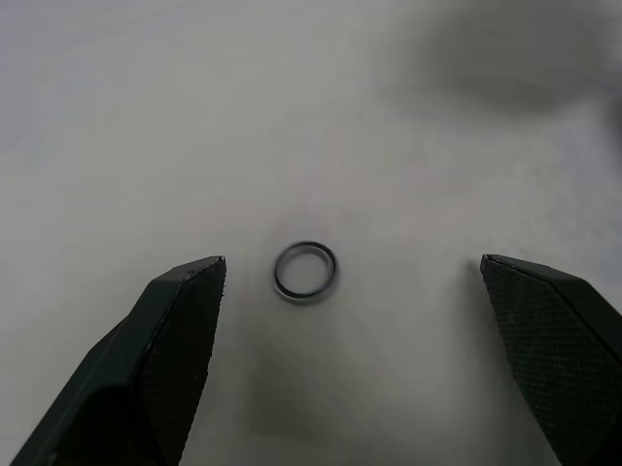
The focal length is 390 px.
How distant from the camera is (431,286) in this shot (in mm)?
106

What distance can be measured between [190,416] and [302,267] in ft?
0.170

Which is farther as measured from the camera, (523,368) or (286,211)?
(286,211)

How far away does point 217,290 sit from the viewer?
0.092 meters

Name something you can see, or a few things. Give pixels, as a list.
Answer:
- small thin ring (306,271)

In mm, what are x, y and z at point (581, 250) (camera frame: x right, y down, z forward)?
(75, 4, 105)

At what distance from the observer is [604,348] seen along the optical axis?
59 mm

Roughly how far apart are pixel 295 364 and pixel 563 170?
0.327ft

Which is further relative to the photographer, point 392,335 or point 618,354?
point 392,335

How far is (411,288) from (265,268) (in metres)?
0.043

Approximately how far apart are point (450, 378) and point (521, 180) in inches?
2.57

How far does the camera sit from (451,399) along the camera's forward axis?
92 millimetres

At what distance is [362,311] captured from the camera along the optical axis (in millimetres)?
106

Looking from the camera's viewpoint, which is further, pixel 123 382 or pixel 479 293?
pixel 479 293

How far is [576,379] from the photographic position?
65mm

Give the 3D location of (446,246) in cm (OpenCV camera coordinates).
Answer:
(3.9, 0.3, 11.1)

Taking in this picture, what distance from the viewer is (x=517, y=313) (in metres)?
0.083

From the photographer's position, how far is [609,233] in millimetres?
105
